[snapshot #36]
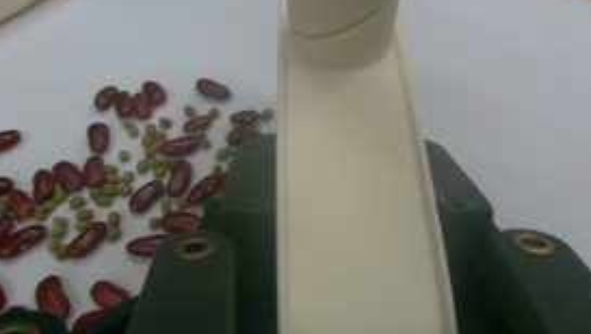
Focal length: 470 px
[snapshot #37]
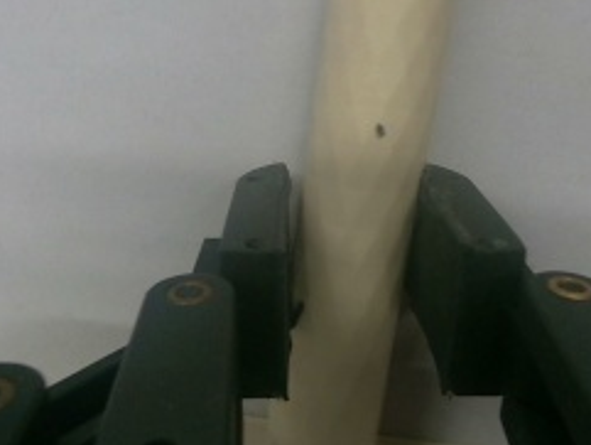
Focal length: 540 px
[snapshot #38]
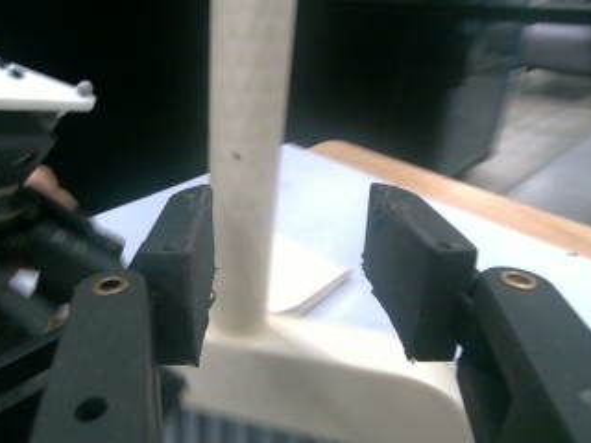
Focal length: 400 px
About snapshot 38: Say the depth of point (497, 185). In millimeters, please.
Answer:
~1917mm
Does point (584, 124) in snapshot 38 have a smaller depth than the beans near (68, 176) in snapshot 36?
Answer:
no
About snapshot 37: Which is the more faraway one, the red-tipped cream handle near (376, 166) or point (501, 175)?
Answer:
point (501, 175)
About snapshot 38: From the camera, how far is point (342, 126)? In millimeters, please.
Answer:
~1432mm
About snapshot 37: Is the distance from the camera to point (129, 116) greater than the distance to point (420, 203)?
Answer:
yes
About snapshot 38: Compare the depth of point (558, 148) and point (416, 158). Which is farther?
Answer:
point (558, 148)
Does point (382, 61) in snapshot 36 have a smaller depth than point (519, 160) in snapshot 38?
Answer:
yes
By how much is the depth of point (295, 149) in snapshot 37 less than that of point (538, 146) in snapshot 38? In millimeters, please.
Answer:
2195mm
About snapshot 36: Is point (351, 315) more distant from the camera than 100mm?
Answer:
no
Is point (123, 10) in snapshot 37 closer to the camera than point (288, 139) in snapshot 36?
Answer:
no
